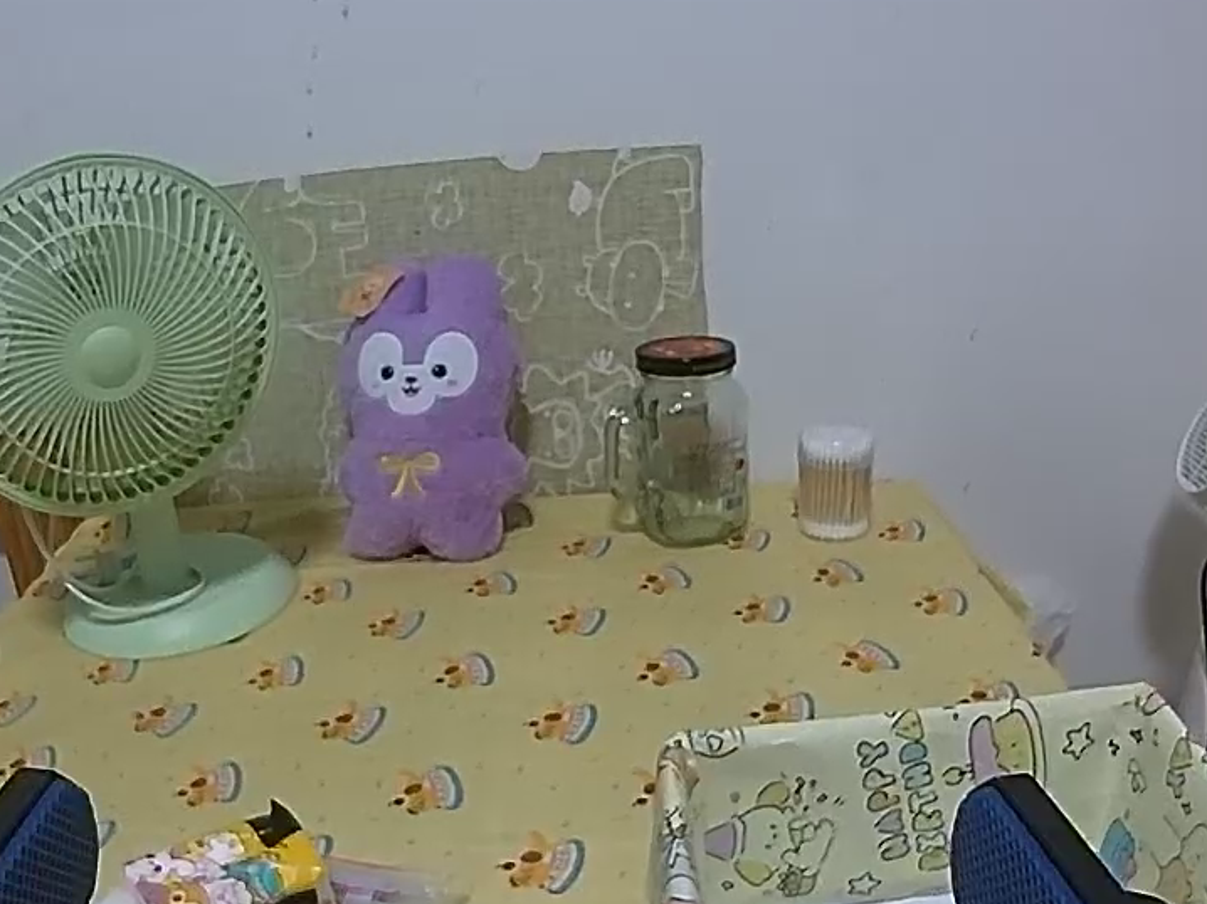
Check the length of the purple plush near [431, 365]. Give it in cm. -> 22.5 cm, roughly.
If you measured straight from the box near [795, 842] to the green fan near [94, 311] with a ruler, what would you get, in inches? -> It comes to 17.5 in.
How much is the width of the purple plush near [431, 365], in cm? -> About 12.1 cm.
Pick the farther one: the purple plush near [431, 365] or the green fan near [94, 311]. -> the purple plush
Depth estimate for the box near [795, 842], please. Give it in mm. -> The depth is 358 mm.
